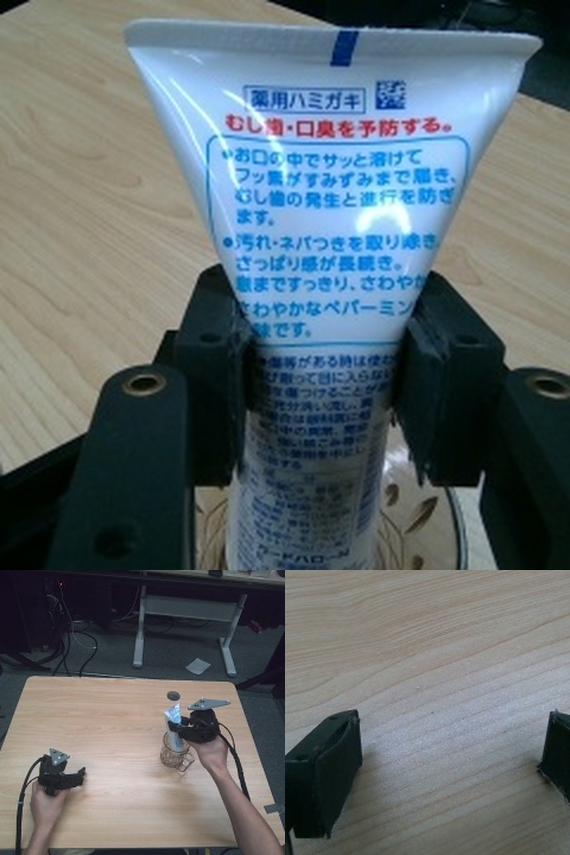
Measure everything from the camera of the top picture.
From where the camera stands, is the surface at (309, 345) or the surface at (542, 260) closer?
surface at (309, 345)

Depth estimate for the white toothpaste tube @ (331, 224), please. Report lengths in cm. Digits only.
8.1

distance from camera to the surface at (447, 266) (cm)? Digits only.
29.1

